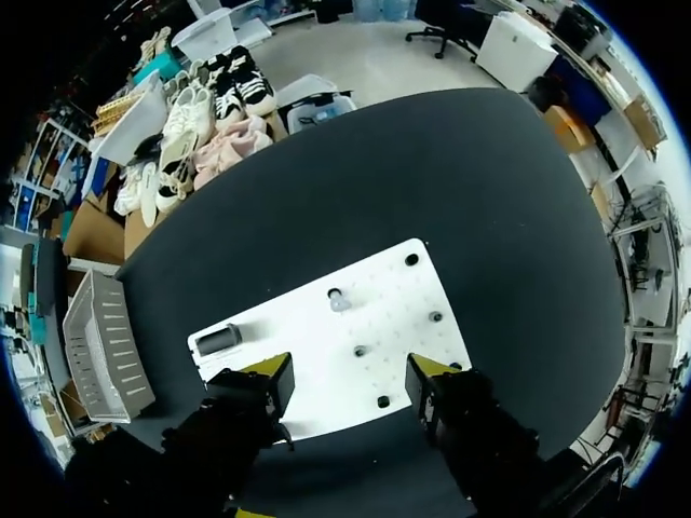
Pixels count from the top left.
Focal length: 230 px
Operator: Not the pixel distance, the real one: how far is the earbud at column 340, row 298 from pixel column 507, row 168? Report lengths in centimeters. Just the number.
Robot: 27.7
Operator: Looking at this photo, what's the depth of the earbud at column 340, row 298? Report lengths in centimeters. Just the number.
Robot: 18.7
Operator: What's the depth to pixel column 255, row 353? Report lengths in centimeters. Just the number.
Robot: 21.6
Operator: How far away from the viewer does pixel column 500, row 221 sit? Report lengths in centimeters. Just the number.
Robot: 22.4
Operator: camera to pixel column 273, row 272 distance pls
Report lengths in centimeters. Just the number.
Robot: 23.3
Operator: What's the 3D distance pixel column 202, row 325 to pixel column 273, row 272? Report lengths in centimeters. Just the number.
Robot: 11.9
